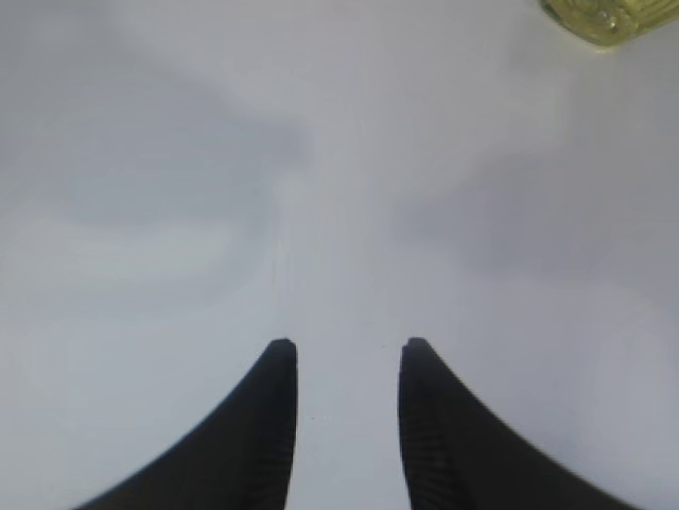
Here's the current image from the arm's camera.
Measured from the camera, the farther of pixel [168, 22] and pixel [597, 425] is pixel [597, 425].
The direct distance between pixel [248, 182] and pixel [491, 55] works out to 14.3 centimeters.
Looking through the camera, pixel [328, 491] is about 27.4 centimeters away.
Pixel [491, 55] sits 27.5 centimeters from the camera.
The direct distance between pixel [526, 366] and pixel [168, 22] works out to 25.4 centimeters.
